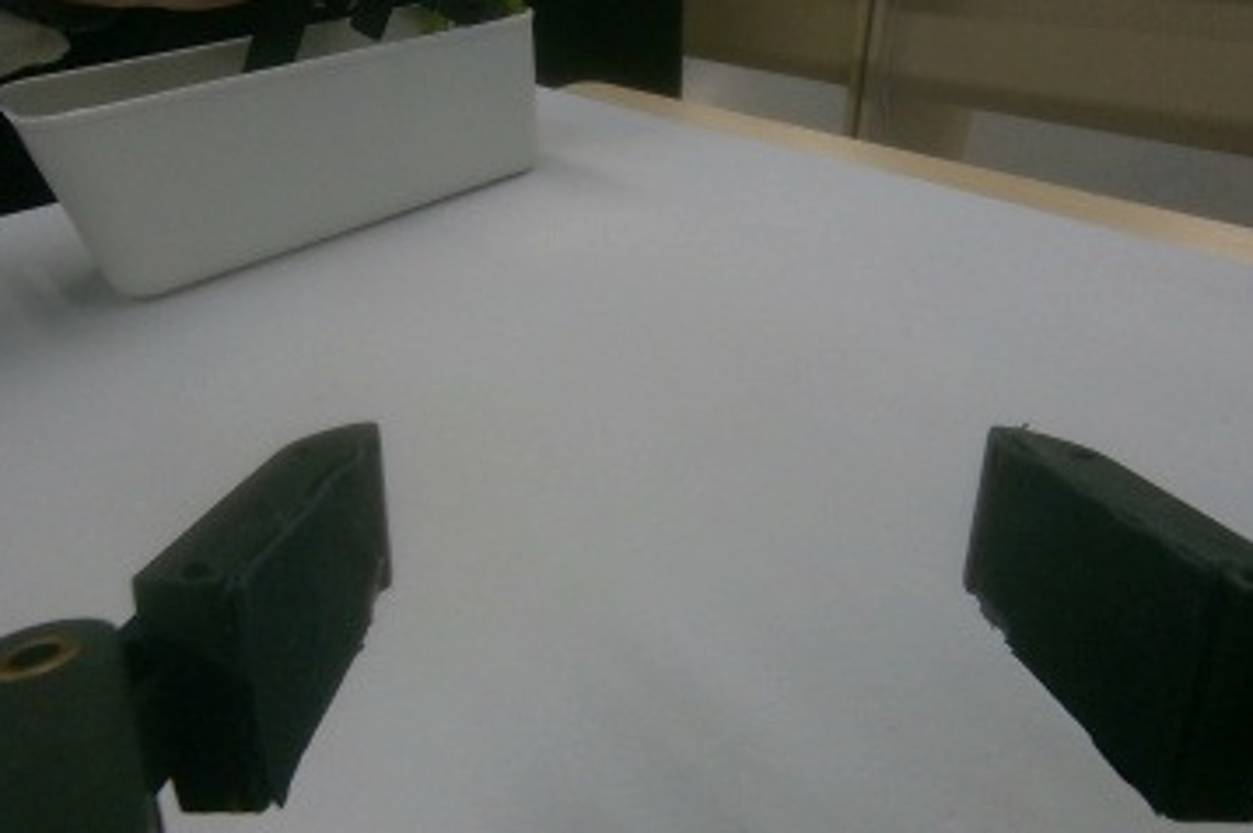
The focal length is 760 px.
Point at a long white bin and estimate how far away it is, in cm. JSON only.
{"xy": [267, 141], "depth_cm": 38.8}
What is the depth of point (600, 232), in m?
0.427
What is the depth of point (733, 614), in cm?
22.1
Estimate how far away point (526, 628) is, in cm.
22.1
